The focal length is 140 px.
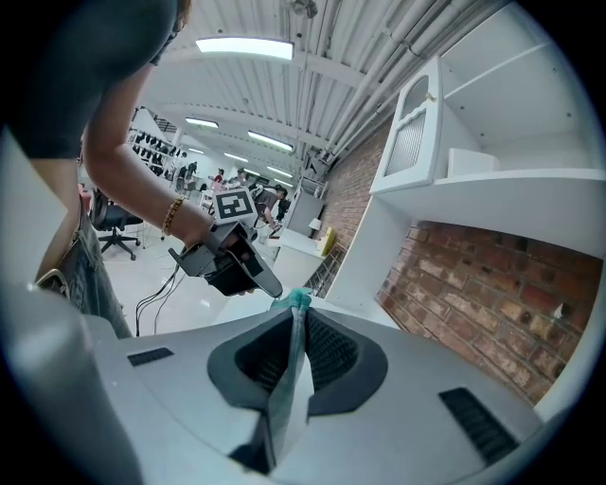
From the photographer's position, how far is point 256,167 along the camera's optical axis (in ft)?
13.40

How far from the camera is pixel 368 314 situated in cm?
59.4

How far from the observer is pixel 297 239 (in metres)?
1.98

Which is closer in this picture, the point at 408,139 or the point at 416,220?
the point at 408,139

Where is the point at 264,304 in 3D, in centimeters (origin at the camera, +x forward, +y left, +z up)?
(44.1, 12.6, -21.5)

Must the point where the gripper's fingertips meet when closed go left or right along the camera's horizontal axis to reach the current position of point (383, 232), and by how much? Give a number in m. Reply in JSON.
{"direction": "right", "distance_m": 0.352}

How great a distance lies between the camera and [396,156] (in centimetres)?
42.4

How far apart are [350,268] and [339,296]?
0.14m

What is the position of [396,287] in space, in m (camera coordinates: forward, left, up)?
(0.600, -0.451, -0.231)

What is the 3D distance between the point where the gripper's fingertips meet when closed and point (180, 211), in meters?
0.21

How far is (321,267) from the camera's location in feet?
4.33

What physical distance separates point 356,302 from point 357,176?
155.7cm

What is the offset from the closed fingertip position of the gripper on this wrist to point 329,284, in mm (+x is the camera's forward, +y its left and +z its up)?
(1158, -256, -361)

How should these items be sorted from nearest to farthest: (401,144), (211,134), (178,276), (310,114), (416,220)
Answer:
(401,144) < (416,220) < (178,276) < (310,114) < (211,134)

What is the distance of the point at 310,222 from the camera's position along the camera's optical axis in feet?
8.99

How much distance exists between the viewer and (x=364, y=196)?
1.29m

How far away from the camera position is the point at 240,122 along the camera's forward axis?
8.713 feet

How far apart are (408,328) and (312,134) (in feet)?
12.09

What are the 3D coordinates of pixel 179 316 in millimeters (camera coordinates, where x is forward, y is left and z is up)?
(847, 988, -619)

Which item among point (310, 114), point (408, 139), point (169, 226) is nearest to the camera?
point (169, 226)

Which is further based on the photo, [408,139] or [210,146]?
[210,146]

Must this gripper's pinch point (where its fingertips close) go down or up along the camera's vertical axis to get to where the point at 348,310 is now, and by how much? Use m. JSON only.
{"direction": "down", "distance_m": 0.272}

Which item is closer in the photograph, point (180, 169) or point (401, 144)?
point (401, 144)

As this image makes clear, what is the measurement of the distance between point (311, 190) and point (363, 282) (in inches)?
116.50

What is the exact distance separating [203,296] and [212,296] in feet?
0.31

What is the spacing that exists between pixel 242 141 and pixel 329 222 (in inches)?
154.03

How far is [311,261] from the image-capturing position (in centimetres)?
148.0
